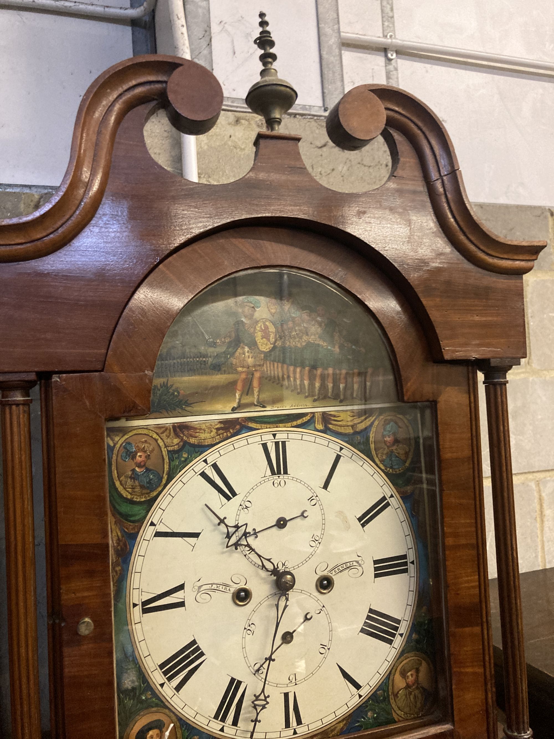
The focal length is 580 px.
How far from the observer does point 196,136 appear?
115 cm

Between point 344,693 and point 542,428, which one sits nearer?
point 344,693

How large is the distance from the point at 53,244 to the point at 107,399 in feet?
0.63

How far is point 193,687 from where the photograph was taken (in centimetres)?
73

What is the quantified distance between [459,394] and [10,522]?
62 cm

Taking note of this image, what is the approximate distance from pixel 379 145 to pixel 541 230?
19.7 inches

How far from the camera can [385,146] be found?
52.0 inches

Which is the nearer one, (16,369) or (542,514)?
(16,369)

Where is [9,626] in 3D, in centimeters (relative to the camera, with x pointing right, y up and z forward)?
(-31, -29, 66)

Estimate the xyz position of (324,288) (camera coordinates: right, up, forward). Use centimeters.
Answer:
(7, 11, 82)

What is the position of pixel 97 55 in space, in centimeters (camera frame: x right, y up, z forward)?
(-37, 64, 119)

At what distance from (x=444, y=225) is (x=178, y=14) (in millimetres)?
676

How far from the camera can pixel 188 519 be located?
0.75m

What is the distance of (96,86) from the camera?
0.70 meters

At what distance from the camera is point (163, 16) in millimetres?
1132

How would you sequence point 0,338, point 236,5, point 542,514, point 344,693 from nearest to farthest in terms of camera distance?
point 0,338
point 344,693
point 236,5
point 542,514

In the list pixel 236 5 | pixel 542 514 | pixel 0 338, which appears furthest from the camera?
pixel 542 514

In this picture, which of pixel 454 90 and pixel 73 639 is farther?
pixel 454 90

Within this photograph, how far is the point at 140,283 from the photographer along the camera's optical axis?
0.72 m

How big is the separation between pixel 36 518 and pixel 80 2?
1.02 meters

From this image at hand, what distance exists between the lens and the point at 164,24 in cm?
113

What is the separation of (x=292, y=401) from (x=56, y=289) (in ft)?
1.10

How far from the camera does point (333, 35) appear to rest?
1.25 meters
